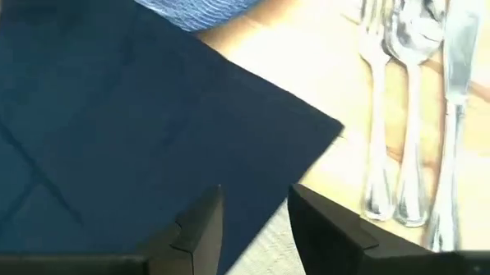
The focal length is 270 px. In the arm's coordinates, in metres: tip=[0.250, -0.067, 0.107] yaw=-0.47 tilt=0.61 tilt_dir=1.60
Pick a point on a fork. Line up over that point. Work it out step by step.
Fork: at (378, 197)
Going straight down, the gripper lands at: (288, 194)
Offset right in the picture ≈ 0.066 m
Offset up in the picture ≈ -0.002 m
Picture right, in the arm's axes = (cos(yaw), sin(yaw)) = (cos(-0.47), sin(-0.47)) = (0.892, -0.453)
Picture up, in the arm's axes = (-sin(yaw), cos(yaw)) = (0.453, 0.892)
Move = offset right × picture right + offset up × picture up = 0.066 × (0.892, -0.453) + (-0.002) × (0.453, 0.892) = (0.058, -0.032) m
Goal = tip + move = (0.250, -0.067) + (0.058, -0.032) = (0.308, -0.099) m
Distance to move = √(0.058² + (-0.032)²) = 0.066 m
Lined up before the move (within 0.02 m)? 0.066 ≥ 0.02, so no
